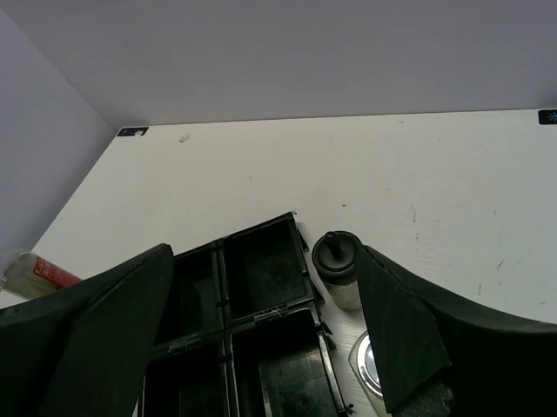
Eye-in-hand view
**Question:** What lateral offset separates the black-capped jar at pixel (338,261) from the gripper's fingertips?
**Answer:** right 7.3 cm

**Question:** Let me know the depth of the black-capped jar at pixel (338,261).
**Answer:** 39.0 cm

